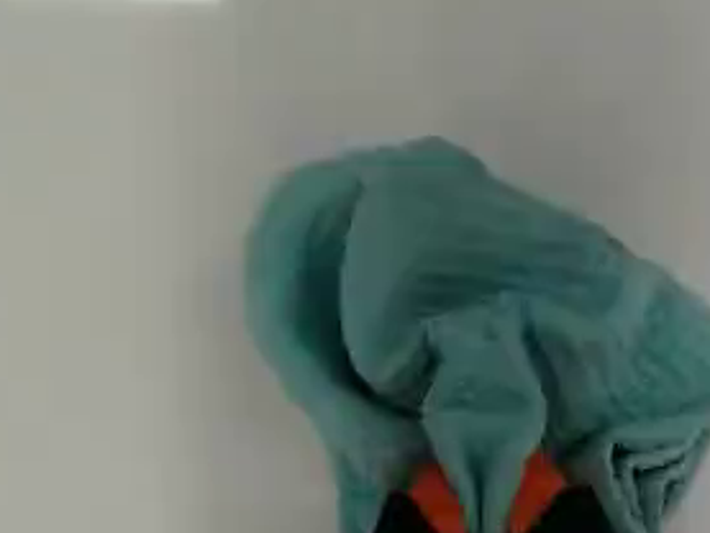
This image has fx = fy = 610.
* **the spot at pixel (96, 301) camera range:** 24 cm
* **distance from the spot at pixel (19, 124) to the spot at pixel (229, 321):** 10 cm
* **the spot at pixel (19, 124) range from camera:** 24 cm
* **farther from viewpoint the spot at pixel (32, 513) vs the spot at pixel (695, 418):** the spot at pixel (32, 513)
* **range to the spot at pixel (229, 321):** 23 cm
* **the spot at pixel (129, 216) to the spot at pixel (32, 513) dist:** 12 cm
